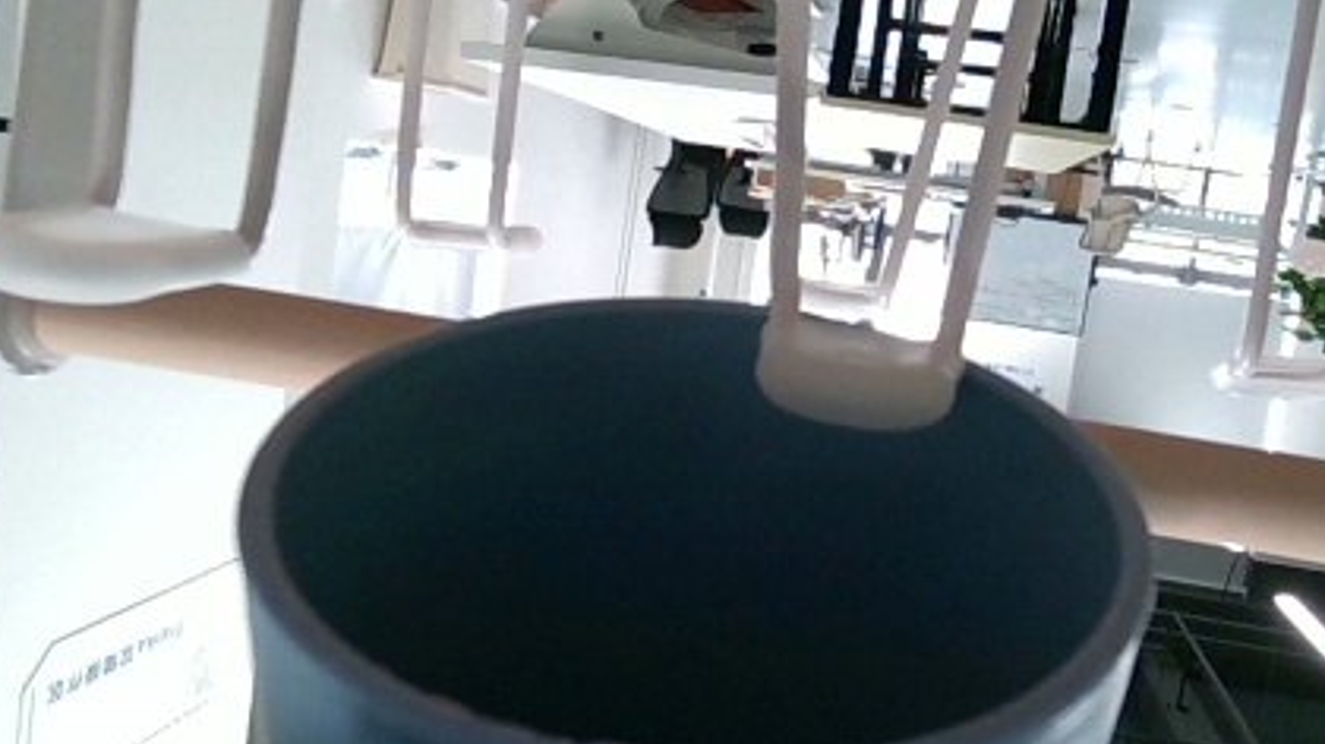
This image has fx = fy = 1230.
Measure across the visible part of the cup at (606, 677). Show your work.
Real size ~ 6.0 cm
Edge pixels: (260, 677), (1127, 677)
Size in the image = 1127 - 260 = 867 px
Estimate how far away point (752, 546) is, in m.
0.132
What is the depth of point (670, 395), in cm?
12.6
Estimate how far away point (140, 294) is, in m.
0.125
